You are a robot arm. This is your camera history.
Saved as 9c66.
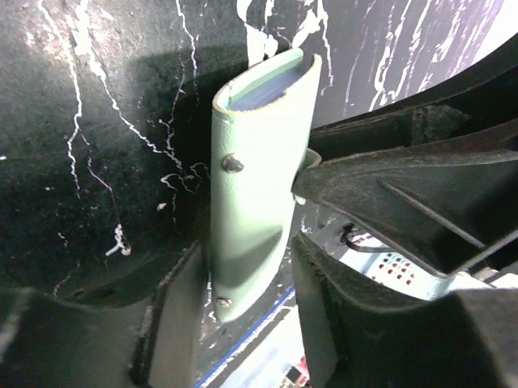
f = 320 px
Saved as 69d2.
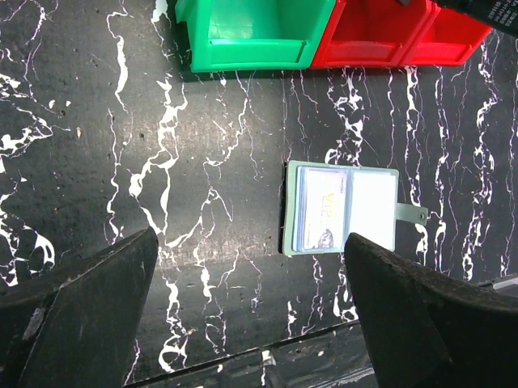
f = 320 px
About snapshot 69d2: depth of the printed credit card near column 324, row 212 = 0.354 m
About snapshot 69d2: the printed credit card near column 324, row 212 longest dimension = 0.088 m
